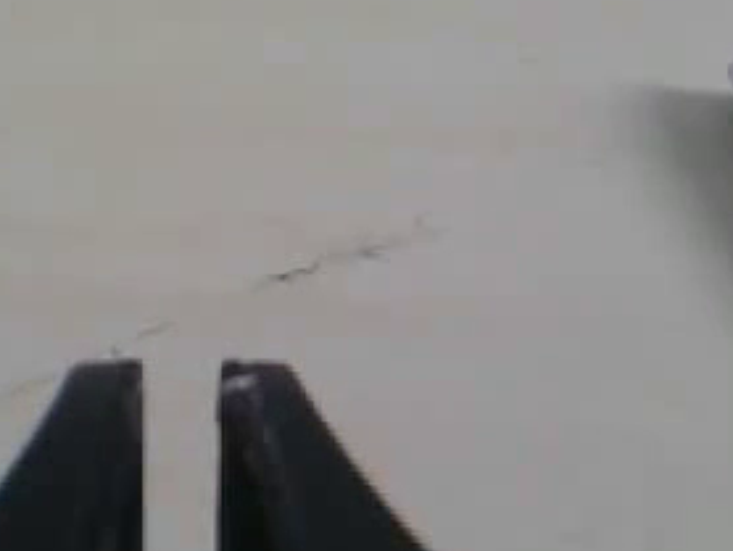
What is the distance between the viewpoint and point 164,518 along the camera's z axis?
0.32m

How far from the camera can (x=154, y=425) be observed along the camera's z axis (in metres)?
0.34

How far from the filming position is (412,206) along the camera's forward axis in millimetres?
419

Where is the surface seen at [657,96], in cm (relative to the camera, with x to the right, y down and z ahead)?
(10.3, -6.5, 47.9)

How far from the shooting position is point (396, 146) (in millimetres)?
443

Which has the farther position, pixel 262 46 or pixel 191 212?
pixel 262 46

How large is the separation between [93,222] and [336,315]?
8.2 cm

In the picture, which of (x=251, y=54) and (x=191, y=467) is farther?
(x=251, y=54)

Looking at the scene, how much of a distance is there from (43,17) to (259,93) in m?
0.10

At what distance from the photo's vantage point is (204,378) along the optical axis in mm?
357

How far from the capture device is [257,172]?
1.393 feet

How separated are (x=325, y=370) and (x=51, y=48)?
0.597 feet

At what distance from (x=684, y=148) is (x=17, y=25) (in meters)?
0.24

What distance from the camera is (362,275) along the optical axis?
1.288ft

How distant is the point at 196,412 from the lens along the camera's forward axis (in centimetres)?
34.8

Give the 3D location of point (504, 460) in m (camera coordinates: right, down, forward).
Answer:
(0.034, 0.046, 0.347)

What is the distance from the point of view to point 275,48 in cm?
48.0

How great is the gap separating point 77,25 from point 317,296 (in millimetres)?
168

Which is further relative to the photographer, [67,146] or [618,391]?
[67,146]

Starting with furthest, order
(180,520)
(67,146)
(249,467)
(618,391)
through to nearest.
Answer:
1. (67,146)
2. (618,391)
3. (180,520)
4. (249,467)

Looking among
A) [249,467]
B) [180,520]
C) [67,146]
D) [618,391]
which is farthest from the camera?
[67,146]

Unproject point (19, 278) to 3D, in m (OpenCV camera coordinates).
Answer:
(-0.102, 0.002, 0.377)

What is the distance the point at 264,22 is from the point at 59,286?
163 millimetres
